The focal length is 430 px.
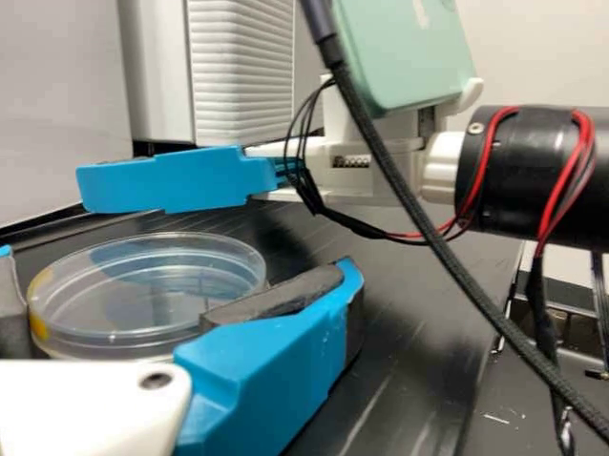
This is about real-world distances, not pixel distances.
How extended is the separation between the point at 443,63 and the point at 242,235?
16.4 cm

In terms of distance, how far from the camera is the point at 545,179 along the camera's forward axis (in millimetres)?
162

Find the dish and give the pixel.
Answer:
[143,289]

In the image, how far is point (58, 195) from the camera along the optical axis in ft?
1.074

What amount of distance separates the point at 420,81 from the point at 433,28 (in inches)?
1.66

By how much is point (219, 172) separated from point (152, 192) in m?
0.038

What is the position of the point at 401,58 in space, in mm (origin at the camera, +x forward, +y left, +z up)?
(162, -36, 64)

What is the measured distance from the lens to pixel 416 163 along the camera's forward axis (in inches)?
7.93

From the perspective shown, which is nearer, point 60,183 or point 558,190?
point 558,190

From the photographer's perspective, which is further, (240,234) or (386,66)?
(240,234)

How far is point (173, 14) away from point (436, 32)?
0.850 ft

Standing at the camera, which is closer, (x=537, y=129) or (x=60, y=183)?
(x=537, y=129)

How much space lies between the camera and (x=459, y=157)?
0.595ft

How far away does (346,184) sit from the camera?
0.733 feet

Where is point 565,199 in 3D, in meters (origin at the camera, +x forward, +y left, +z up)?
(0.151, -0.091, 0.010)

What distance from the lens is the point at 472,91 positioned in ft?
0.725

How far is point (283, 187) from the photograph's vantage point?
24.3 cm

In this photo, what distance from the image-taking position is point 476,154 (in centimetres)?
17.6
